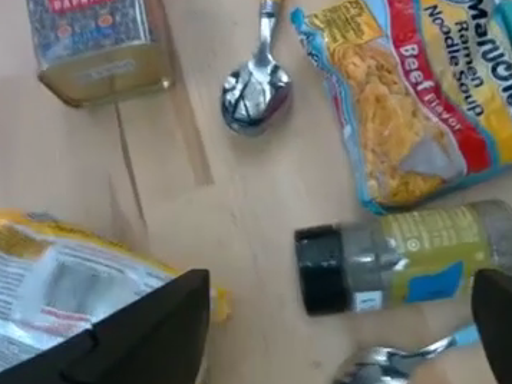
the black cap @ column 319, row 242 observed depth: 21.9 cm
pre-approach fingertip alignment for the yellow-handled spoon @ column 258, row 82: 3.6 cm left; 3.1 cm up
the black cap @ column 319, row 242 offset left or right of the fingertips: 0.3 cm left
the yellow-handled spoon @ column 258, row 82 offset from the gripper tips along pointing direction: 17.7 cm
